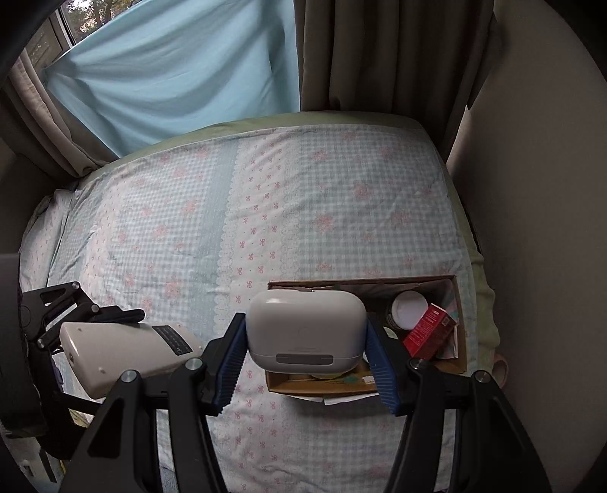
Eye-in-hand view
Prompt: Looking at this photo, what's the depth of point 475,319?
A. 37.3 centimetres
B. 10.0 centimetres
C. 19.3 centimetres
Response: A

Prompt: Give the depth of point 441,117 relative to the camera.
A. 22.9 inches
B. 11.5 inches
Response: A

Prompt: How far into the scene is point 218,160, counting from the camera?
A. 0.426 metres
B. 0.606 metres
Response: B

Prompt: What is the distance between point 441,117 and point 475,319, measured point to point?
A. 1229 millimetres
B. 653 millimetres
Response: B

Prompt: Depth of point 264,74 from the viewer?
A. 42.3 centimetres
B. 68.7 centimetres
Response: B

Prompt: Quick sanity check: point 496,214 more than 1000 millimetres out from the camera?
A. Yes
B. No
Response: B

